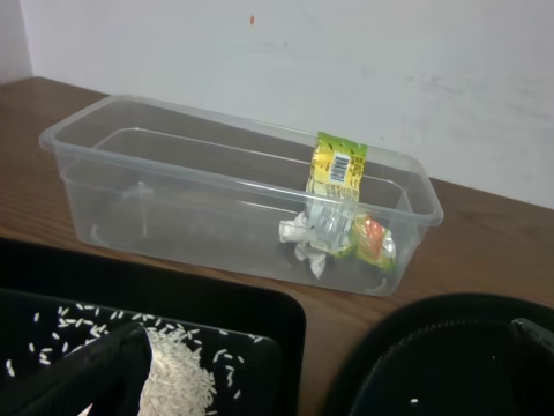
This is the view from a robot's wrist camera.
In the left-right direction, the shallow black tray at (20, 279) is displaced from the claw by nine inches left.
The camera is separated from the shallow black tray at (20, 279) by eleven inches.
